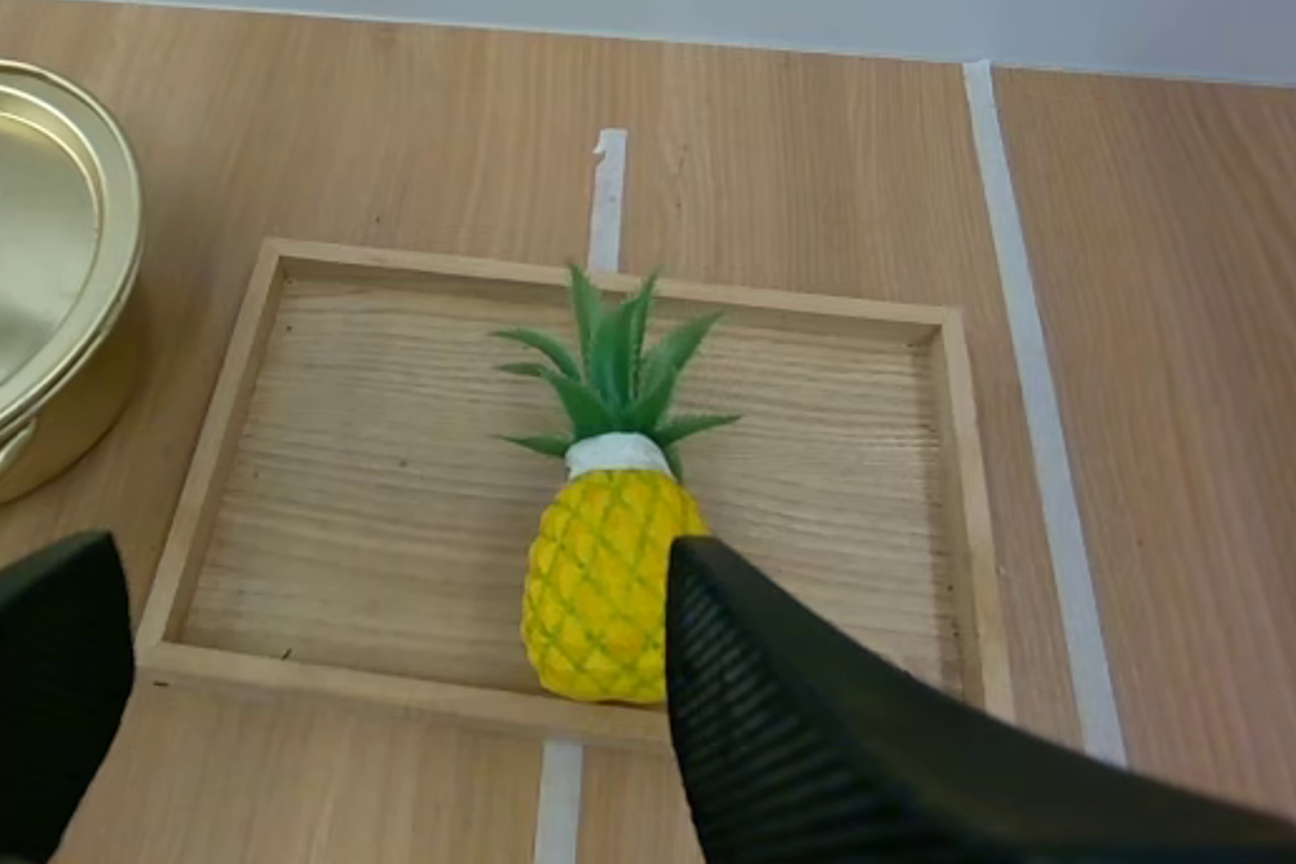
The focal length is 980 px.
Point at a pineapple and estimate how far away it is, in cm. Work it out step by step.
Position in the image: (596, 556)
Edge pixels: (610, 309), (645, 702)
Span in the image = √((645 - 610)² + (702 - 309)²) = 395 px
Physical span ≈ 11.4 cm
Distance from the camera = focal length · physical span / span in the image = 980 · 11.4 / 395 = 28.3 cm
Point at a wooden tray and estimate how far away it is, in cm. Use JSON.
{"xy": [357, 518], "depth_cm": 32.8}
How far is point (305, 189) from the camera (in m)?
0.413
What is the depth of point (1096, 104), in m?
0.429
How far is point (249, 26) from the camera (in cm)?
46.5
